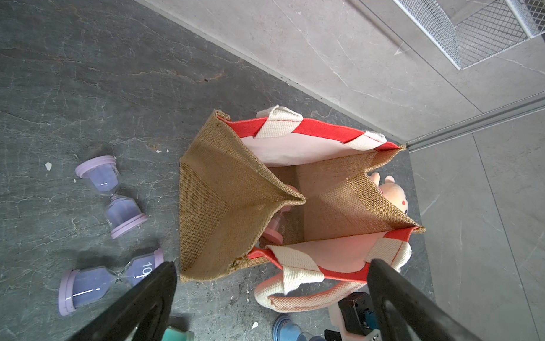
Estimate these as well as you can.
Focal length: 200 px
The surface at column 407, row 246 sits 21.7 cm from the camera.
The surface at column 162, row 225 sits 31.5 cm from the camera.
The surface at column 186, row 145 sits 36.3 cm from the camera.
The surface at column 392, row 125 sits 71.4 cm from the camera.
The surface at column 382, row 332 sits 8.7 cm from the camera.
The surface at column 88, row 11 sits 33.1 cm from the camera.
